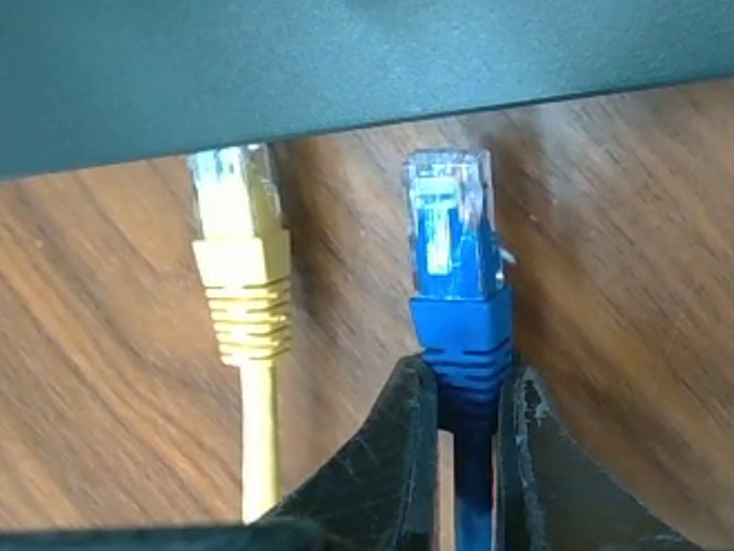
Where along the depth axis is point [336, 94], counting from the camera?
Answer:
approx. 12 centimeters
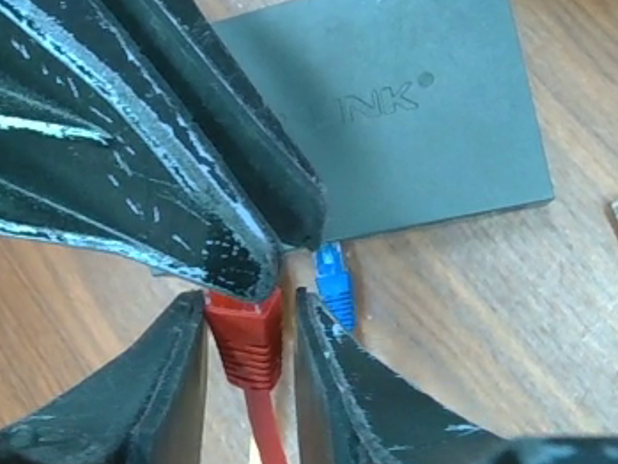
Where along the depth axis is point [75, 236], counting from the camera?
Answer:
approx. 12 centimeters
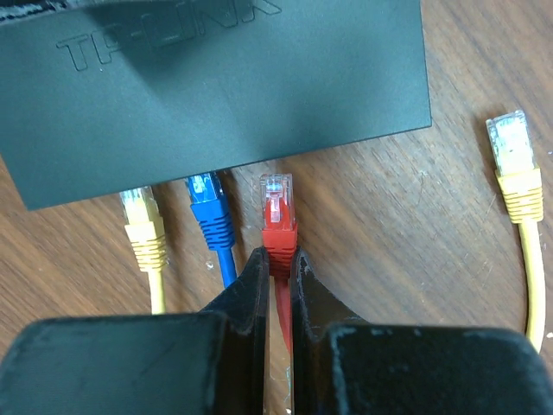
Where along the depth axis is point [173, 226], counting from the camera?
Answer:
approx. 16 centimeters
